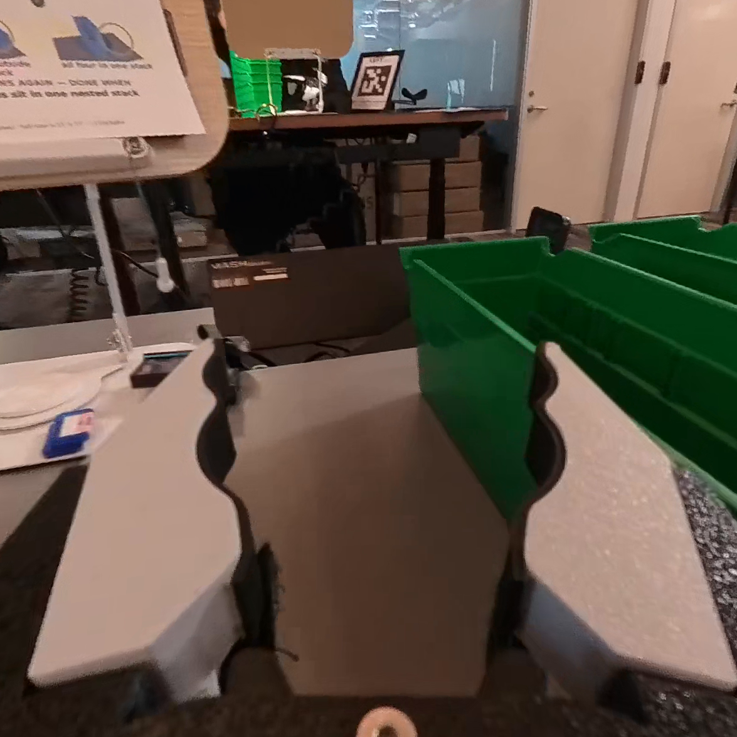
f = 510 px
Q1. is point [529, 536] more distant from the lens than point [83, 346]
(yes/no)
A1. no

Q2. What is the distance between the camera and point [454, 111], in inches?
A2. around 61.8 in

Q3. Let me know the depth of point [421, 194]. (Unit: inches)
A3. around 156.9 in

